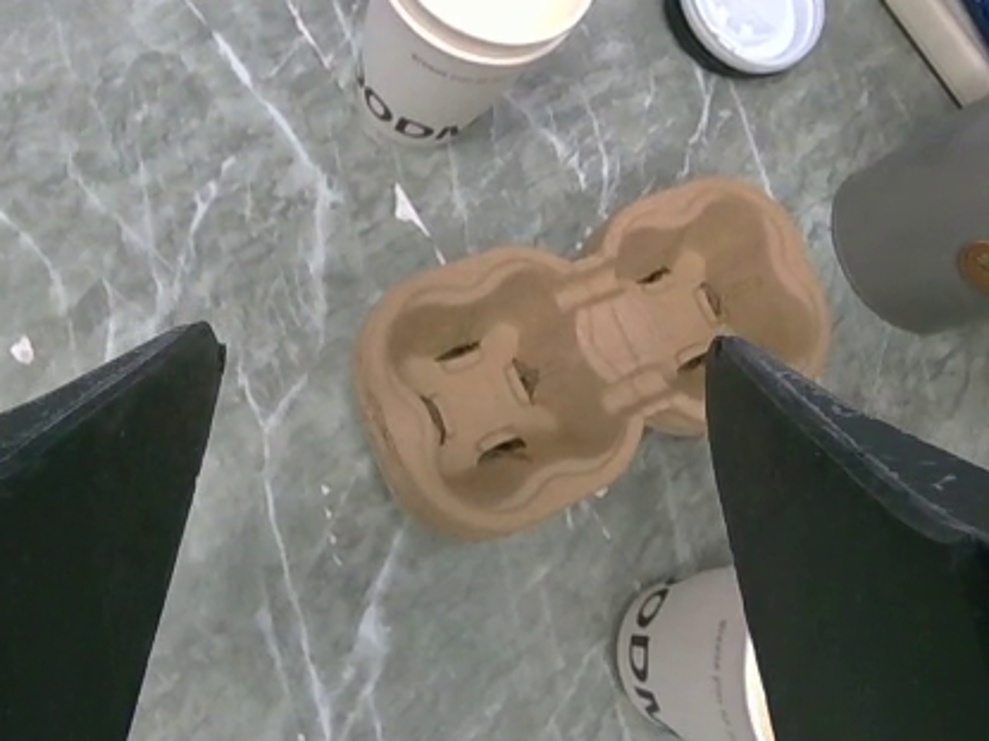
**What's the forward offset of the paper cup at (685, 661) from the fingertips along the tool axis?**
1.9 centimeters.

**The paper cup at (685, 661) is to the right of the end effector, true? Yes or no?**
Yes.

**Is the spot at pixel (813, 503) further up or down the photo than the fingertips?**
Down.

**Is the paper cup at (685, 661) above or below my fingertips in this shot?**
Below.

